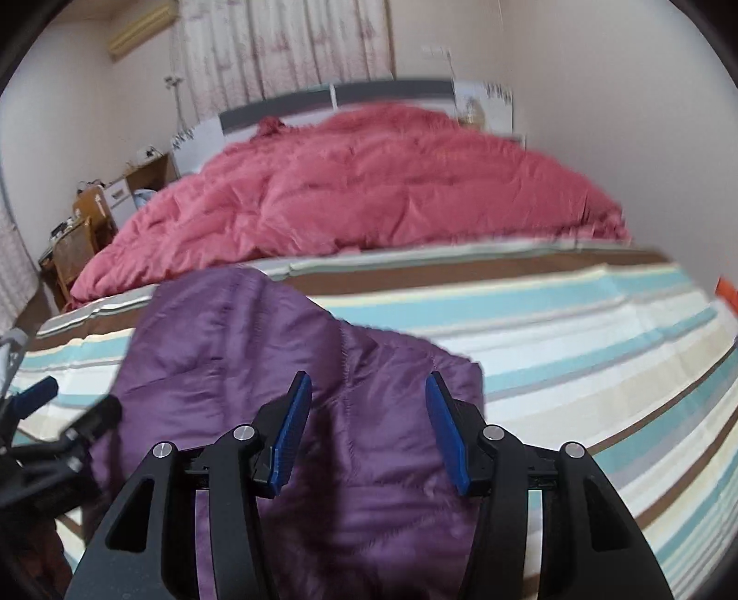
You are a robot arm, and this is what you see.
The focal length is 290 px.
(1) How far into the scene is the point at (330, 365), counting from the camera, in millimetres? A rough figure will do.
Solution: 147 millimeters.
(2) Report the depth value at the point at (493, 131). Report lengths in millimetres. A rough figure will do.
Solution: 1840 millimeters.
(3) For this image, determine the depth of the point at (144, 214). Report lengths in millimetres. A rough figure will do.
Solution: 736 millimeters.
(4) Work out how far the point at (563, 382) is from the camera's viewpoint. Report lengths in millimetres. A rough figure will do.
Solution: 205 millimeters.
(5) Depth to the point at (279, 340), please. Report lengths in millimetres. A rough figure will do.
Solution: 149 millimeters.
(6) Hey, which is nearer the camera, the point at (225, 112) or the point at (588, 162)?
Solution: The point at (588, 162).
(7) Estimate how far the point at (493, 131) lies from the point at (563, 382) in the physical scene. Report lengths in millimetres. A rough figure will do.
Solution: 2317 millimeters.
